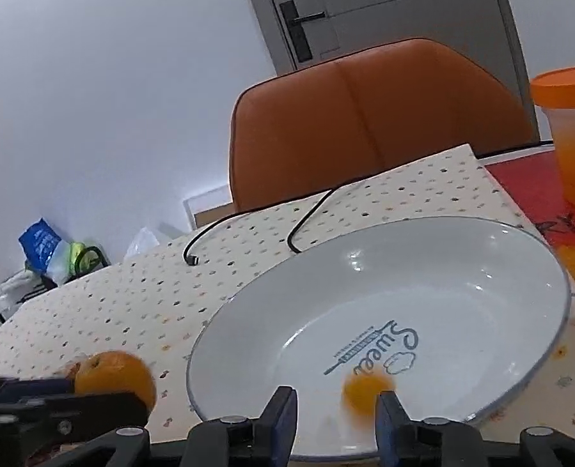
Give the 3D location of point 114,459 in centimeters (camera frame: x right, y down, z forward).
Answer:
(-3.2, 3.9, 7.5)

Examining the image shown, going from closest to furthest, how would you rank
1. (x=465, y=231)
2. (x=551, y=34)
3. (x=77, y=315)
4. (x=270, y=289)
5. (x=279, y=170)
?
(x=465, y=231) < (x=270, y=289) < (x=77, y=315) < (x=279, y=170) < (x=551, y=34)

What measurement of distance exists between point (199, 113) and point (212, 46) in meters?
0.26

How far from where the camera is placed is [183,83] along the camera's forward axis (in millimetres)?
1751

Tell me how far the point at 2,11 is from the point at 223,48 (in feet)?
3.52

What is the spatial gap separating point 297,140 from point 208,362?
1.613 feet

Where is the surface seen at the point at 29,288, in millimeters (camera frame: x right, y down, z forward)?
(-1214, 224, 1992)

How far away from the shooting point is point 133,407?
0.596ft

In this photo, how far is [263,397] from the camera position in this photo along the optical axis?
249mm

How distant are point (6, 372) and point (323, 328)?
38.3 cm

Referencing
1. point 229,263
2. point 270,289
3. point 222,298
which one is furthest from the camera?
point 229,263

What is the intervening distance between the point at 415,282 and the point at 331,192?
271 millimetres

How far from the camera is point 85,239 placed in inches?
80.42

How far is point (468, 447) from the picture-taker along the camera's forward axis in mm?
78

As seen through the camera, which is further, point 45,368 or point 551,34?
point 551,34

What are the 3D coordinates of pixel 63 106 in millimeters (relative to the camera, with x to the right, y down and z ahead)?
(-952, -554, 1824)

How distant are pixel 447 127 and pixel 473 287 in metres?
0.51

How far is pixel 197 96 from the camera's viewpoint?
1767mm

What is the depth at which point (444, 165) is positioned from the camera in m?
0.53

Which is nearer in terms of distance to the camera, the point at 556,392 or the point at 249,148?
the point at 556,392

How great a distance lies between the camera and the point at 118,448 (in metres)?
0.08

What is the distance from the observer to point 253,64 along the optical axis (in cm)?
170.4

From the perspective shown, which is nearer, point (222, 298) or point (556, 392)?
point (556, 392)
